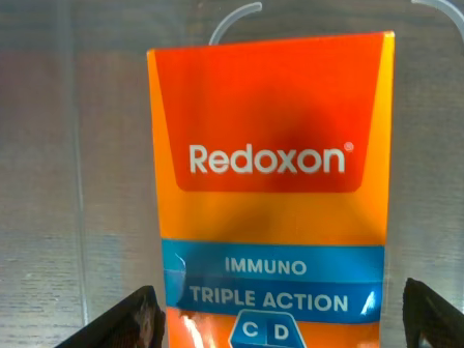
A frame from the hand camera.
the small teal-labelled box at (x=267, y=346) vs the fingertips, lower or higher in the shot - lower
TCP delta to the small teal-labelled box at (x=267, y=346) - 0.001 metres right, 0.013 metres down, 0.003 metres back
